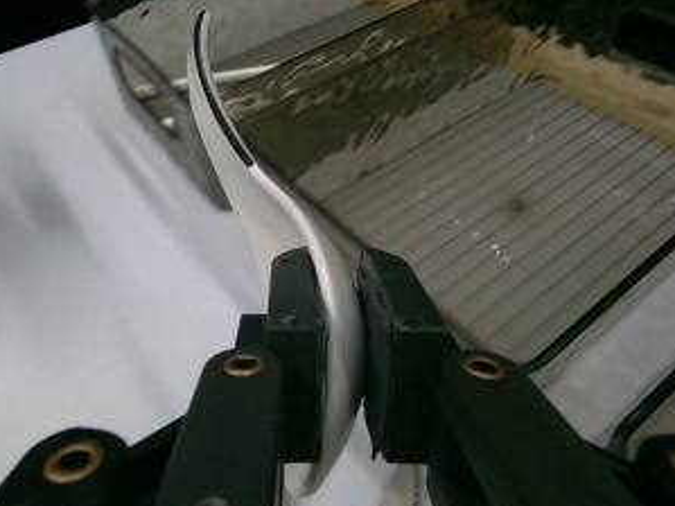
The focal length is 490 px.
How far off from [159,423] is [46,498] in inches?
6.74

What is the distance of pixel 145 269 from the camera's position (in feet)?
0.845

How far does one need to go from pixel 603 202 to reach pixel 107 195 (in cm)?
28.8

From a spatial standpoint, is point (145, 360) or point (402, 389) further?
point (145, 360)

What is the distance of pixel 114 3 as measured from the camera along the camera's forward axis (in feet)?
1.002

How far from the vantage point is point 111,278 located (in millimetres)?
254

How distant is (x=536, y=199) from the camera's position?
284 mm

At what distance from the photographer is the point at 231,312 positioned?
0.788 ft

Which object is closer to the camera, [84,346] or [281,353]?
[281,353]

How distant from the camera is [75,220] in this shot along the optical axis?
282 millimetres

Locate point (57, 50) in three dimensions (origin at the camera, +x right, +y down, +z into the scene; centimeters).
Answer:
(-24.8, -18.0, 41.0)

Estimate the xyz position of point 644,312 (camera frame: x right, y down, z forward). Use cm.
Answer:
(13.9, 2.7, 23.8)

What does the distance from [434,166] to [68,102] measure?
0.917 feet

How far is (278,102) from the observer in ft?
0.824

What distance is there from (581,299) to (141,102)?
27.4 cm

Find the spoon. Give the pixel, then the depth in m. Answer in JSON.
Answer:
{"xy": [260, 193], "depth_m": 0.107}

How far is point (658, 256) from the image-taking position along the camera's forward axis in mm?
165

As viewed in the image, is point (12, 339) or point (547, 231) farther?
point (547, 231)
